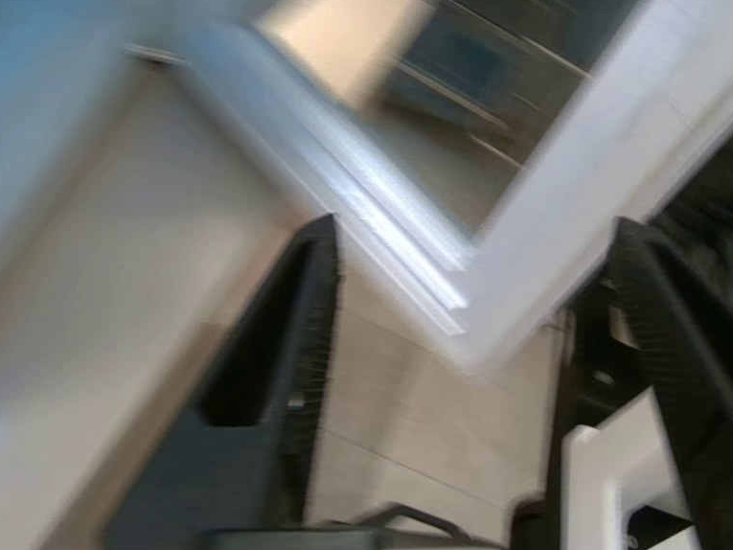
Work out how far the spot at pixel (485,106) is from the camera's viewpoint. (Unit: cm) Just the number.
221.7
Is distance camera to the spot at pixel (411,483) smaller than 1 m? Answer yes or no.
No
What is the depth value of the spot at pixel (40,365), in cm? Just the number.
35.8
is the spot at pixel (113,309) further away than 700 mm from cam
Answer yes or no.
No
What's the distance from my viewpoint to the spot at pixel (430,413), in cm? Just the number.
164.9
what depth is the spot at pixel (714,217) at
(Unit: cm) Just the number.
60.9
